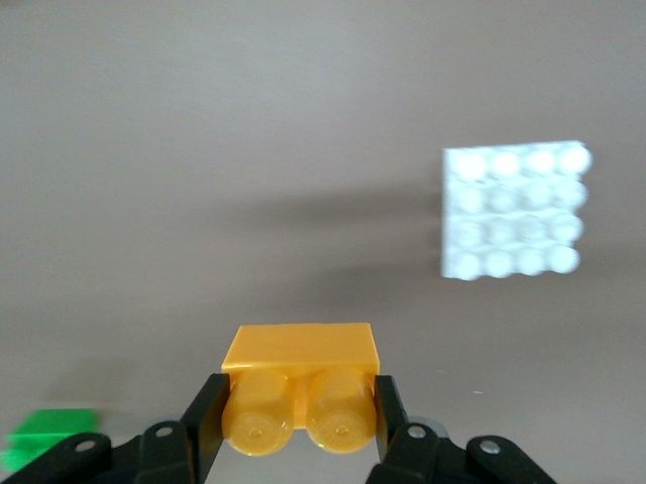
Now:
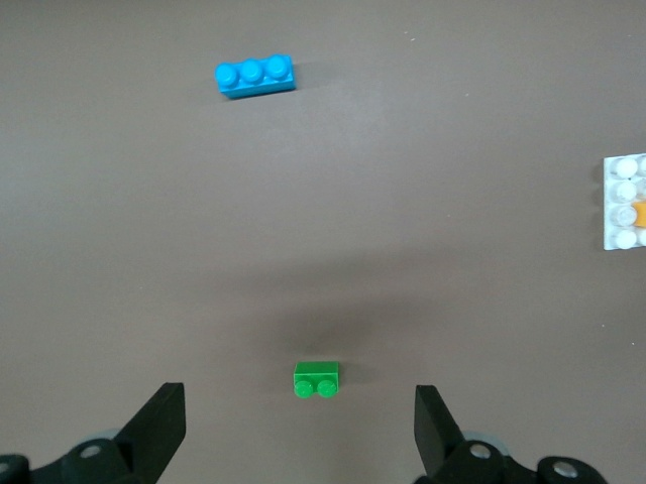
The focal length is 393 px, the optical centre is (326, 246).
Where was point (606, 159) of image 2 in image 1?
[448, 152]
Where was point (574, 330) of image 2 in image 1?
[403, 375]
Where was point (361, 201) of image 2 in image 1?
[94, 196]
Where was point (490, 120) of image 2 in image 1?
[278, 82]
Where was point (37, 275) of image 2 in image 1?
out of view
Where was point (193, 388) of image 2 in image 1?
out of view
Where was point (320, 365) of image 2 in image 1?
[60, 416]
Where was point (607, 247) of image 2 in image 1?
[443, 274]
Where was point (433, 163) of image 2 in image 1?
[196, 145]
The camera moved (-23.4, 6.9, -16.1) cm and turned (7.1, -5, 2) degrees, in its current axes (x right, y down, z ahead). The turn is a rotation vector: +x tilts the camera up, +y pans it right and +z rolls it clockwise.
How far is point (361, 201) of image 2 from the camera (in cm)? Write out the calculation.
Same point in image 1: (94, 196)
Lens distortion: small
Corrected for the turn = (94, 196) rotated by (-7.1, 5, -2) degrees = (139, 253)
Disparity in x = 139 - 361 = -222 px
Pixels from centre = 139 - 326 = -187 px
Depth = (focal length * move right - pixels from centre * move ahead) / disparity = (393 * (-23.4) - (-187) * (-16.1)) / (-222) = (-9196.2 - 3010.7) / (-222) = -12206.9 / (-222) = 55.0 cm
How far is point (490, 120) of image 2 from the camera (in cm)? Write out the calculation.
Same point in image 1: (278, 82)
Lens distortion: small
Corrected for the turn = (278, 82) rotated by (-7.1, 5, -2) degrees = (309, 139)
Disparity in x = 309 - 490 = -181 px
Pixels from centre = 309 - 326 = -17 px
Depth = (focal length * move right - pixels from centre * move ahead) / disparity = (393 * (-23.4) - (-17) * (-16.1)) / (-181) = (-9196.2 - 273.7) / (-181) = -9469.9 / (-181) = 52.3 cm
